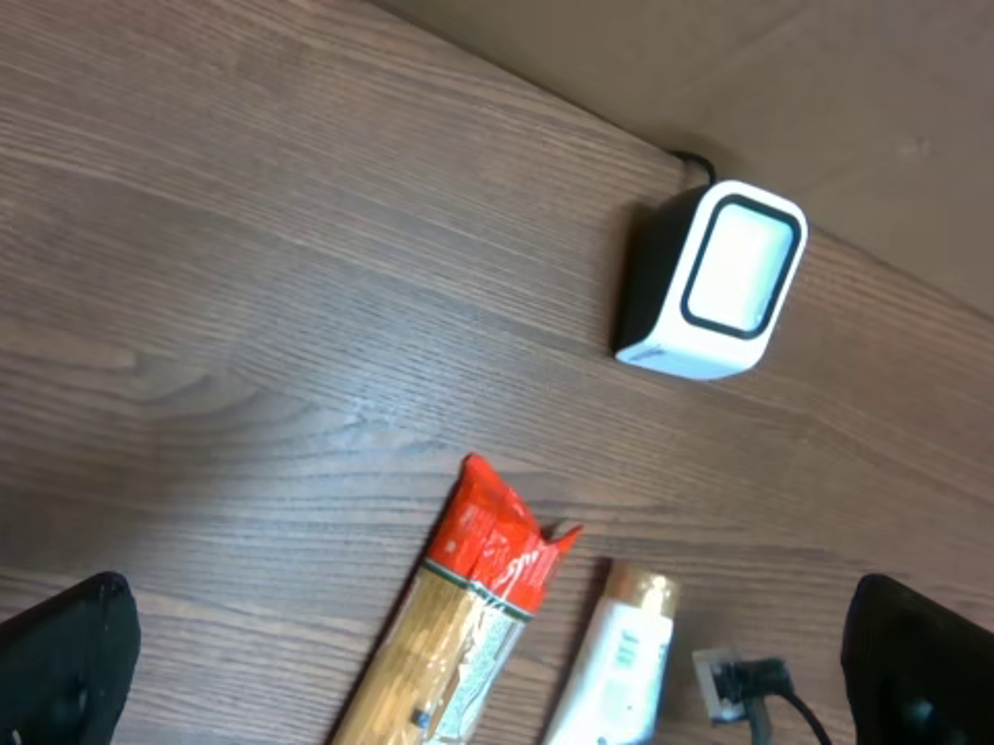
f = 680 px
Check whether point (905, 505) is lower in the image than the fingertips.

No.

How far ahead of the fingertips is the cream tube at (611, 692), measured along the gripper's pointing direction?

For the fingertips to be even with the cream tube at (611, 692), the arm must advance 227 mm.

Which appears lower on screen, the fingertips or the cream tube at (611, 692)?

The cream tube at (611, 692) is lower in the image.

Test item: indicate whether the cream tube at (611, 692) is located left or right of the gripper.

Horizontally, the cream tube at (611, 692) is offset from the gripper to the right.

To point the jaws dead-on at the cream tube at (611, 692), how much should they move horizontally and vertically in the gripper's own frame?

In the tool frame, pointing the fingers straight at the cream tube at (611, 692) calls for a shift of 86 mm right and 301 mm down.

